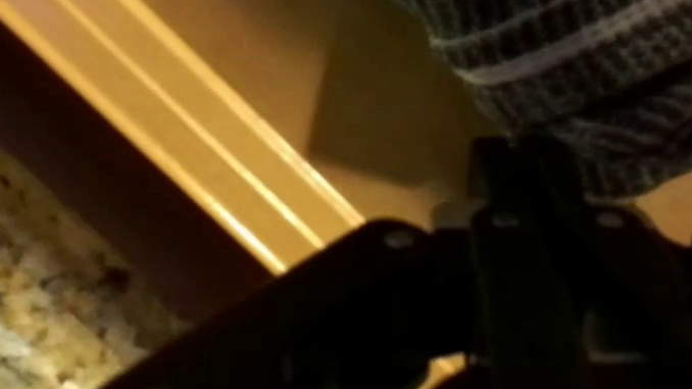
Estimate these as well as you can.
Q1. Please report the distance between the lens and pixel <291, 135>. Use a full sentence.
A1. Pixel <291, 135> lies at roughly 16 centimeters from the camera.

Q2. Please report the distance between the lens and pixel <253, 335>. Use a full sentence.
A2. Pixel <253, 335> lies at roughly 10 centimeters from the camera.

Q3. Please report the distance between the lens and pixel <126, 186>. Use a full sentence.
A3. Pixel <126, 186> lies at roughly 17 centimeters from the camera.

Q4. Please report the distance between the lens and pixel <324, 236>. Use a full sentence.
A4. Pixel <324, 236> lies at roughly 16 centimeters from the camera.

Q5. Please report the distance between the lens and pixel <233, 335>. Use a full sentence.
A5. Pixel <233, 335> lies at roughly 10 centimeters from the camera.

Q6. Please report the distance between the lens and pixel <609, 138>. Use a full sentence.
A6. Pixel <609, 138> lies at roughly 16 centimeters from the camera.

